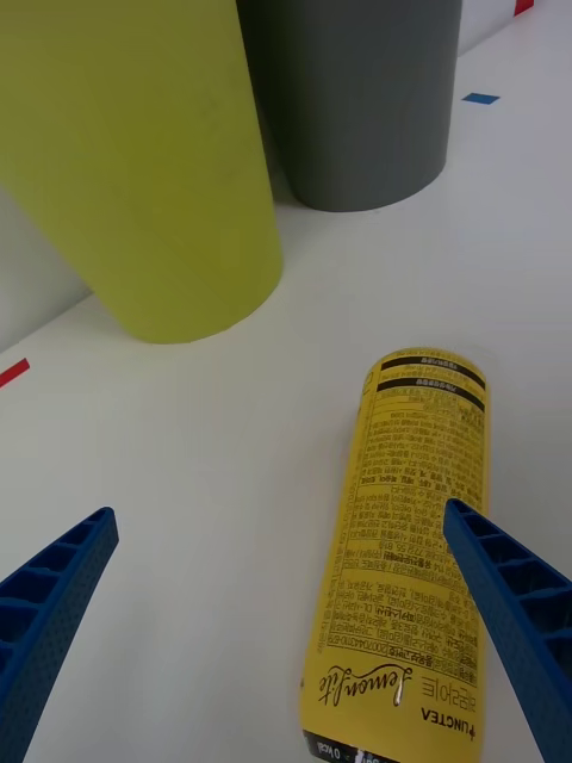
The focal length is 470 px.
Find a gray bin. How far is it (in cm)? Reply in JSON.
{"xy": [344, 104], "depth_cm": 36.1}
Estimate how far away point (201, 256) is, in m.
0.32
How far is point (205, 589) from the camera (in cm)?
24.2
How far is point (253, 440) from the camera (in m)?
0.30
